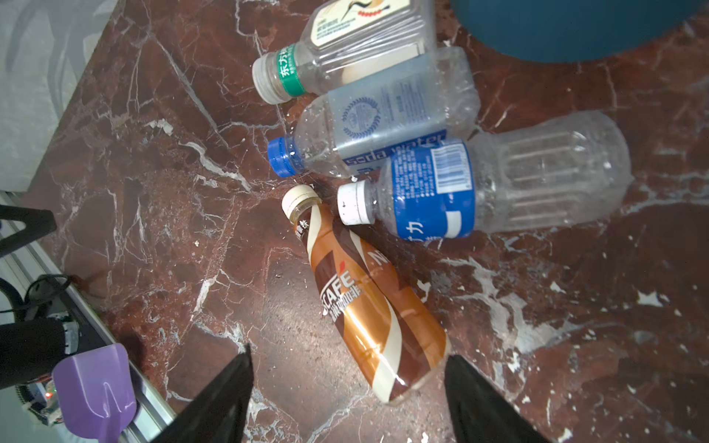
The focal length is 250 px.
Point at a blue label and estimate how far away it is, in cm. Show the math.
Location: (432, 174)
Edges: (393, 196), (473, 187)
Apparent size = √((473 − 393)² + (196 − 187)²) = 81 px
Physical size ≈ 4.5 cm
Depth = focal length × physical size / apparent size = 250 × 4.5 / 81 = 13.9 cm
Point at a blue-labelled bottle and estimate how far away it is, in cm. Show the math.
Location: (414, 103)
Edges: (268, 157), (474, 85)
Apparent size = √((474 − 268)² + (157 − 85)²) = 218 px
Physical size ≈ 15.9 cm
Depth = focal length × physical size / apparent size = 250 × 15.9 / 218 = 18.2 cm
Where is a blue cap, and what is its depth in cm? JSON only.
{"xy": [284, 157], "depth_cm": 20.9}
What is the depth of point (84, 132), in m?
0.37
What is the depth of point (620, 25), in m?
0.16
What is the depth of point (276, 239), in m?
0.25
